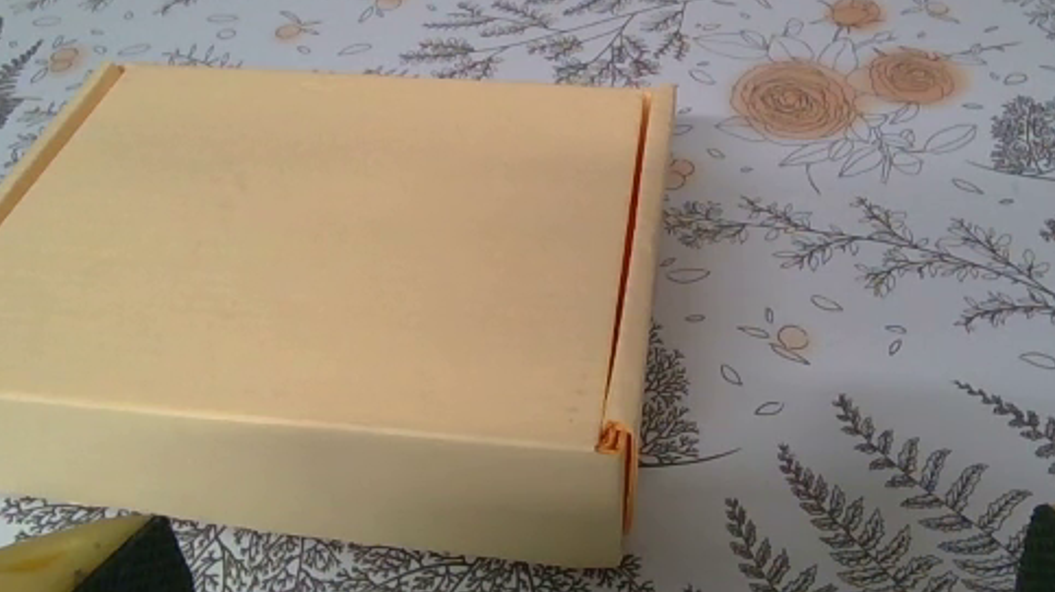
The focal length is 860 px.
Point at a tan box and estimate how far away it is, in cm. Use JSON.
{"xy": [306, 293], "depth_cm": 17.1}
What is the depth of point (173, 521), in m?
0.184
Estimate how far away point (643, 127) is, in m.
0.206
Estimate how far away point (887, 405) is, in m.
0.198
